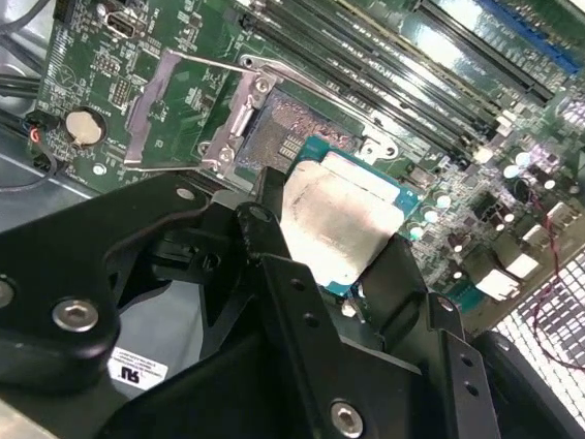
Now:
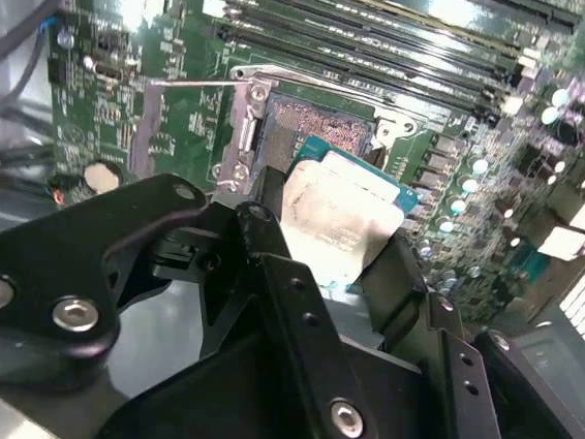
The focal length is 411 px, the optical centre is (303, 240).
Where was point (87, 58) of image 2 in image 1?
[100, 5]
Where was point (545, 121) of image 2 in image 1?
[506, 175]
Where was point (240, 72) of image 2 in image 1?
[249, 61]
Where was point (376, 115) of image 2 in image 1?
[364, 133]
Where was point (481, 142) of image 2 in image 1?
[449, 180]
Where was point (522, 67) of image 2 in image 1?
[498, 124]
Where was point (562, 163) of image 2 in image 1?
[512, 215]
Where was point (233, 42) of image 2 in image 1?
[250, 32]
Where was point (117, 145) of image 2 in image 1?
[108, 98]
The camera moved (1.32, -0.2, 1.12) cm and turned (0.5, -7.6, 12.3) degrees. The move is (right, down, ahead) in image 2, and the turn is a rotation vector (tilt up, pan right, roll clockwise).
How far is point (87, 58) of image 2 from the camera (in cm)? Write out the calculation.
In image 1: (100, 5)
Lens distortion: small
With the camera's turn undone = (100, 5) rotated by (-0.5, 7.6, -12.3) degrees = (123, 63)
Parallax in x = 123 − 87 = 36 px
Pixels from centre = 123 − 303 = -180 px
Depth = (focal length × move right − pixels from centre × move ahead) / parallax = (411 × 1.32 − (-180) × 1.12) / 36 = (542.52 − (-201.6)) / 36 = 744.12 / 36 = 20.7 cm
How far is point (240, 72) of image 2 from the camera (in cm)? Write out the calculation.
In image 1: (249, 61)
Lens distortion: small
With the camera's turn undone = (249, 61) rotated by (-0.5, 7.6, -12.3) degrees = (268, 77)
Parallax in x = 268 − 240 = 28 px
Pixels from centre = 268 − 303 = -35 px
Depth = (focal length × move right − pixels from centre × move ahead) / parallax = (411 × 1.32 − (-35) × 1.12) / 28 = (542.52 − (-39.2)) / 28 = 581.72 / 28 = 20.8 cm
